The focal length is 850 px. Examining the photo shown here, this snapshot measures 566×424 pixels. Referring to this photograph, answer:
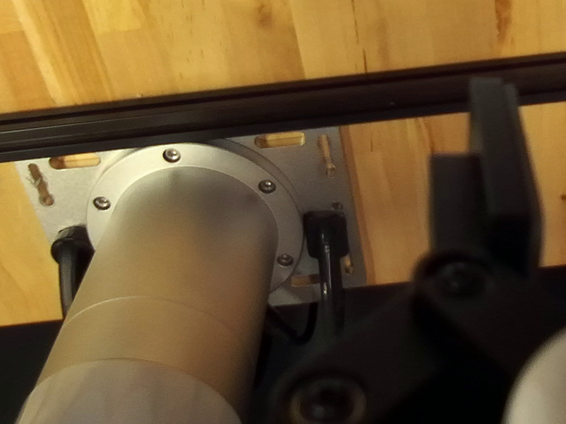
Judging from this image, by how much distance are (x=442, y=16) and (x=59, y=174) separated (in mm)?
239

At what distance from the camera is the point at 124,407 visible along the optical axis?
1.179 feet

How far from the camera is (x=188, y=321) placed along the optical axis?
15.61 inches

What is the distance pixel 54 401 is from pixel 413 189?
0.23m

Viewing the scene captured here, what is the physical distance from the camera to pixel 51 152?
1.622 feet

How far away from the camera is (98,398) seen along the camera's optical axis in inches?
14.35

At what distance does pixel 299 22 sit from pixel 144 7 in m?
0.08

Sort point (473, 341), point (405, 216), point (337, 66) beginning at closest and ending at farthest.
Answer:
point (473, 341) < point (337, 66) < point (405, 216)

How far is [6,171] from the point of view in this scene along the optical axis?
0.52 metres

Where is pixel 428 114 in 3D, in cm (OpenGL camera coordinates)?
(7.9, 5.3, -45.6)

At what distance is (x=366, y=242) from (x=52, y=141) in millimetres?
191

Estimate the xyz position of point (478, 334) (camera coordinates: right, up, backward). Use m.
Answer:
(0.022, -0.014, -0.094)

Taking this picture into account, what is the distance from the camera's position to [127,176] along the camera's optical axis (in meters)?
0.51

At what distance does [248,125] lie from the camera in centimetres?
47.8

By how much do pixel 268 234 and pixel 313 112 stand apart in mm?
71

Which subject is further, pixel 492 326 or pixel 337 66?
pixel 337 66

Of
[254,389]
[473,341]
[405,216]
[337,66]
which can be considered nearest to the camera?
[473,341]

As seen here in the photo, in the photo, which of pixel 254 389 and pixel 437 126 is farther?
pixel 437 126

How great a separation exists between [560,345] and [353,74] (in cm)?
39.5

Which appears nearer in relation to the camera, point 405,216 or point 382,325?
point 382,325

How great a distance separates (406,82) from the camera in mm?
455

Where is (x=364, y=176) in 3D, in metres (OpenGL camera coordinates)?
(0.048, 0.021, -0.499)

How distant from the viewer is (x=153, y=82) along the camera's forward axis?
0.48 meters
